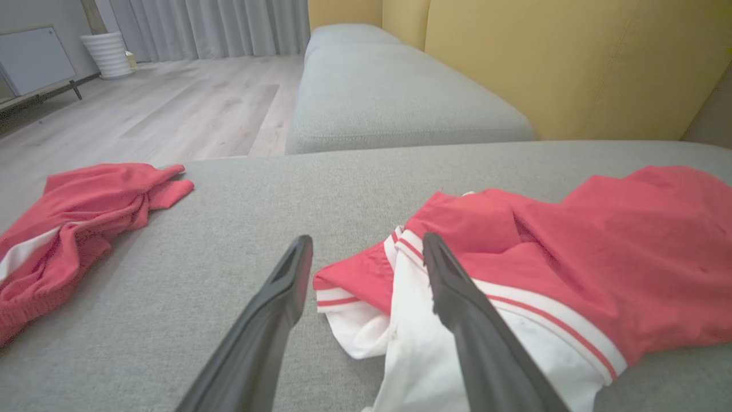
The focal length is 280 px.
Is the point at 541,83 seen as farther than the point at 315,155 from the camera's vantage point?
Yes

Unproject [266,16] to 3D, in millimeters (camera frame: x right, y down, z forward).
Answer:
(-1101, -2230, 3018)

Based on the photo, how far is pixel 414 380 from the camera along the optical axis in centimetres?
13.0

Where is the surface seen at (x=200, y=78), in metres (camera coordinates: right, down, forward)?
(-1.440, -1.215, 2.385)

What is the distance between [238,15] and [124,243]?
373.3cm

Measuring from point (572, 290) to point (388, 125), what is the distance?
481 mm

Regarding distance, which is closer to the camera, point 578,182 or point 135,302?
point 135,302

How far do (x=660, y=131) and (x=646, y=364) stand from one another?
0.666 metres

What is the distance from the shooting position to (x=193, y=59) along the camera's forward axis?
3.148 m

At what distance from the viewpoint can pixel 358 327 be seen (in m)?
0.185

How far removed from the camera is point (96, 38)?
7.530ft

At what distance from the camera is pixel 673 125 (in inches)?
22.32

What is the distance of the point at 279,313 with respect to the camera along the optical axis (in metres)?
0.074

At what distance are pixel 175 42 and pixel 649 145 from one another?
4.147 meters

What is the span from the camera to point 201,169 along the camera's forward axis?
0.387m

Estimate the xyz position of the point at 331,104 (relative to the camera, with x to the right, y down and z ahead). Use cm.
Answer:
(-7.7, -25.7, 63.0)

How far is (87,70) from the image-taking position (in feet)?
7.860

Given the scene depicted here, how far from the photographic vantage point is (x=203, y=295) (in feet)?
0.693

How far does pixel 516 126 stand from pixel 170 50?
396.3cm

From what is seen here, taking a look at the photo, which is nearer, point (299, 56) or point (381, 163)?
point (381, 163)

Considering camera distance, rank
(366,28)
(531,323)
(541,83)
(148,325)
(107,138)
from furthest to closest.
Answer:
(366,28) > (107,138) > (541,83) > (148,325) > (531,323)

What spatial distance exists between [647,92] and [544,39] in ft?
0.800

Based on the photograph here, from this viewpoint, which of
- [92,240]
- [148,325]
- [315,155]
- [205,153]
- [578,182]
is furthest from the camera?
[205,153]
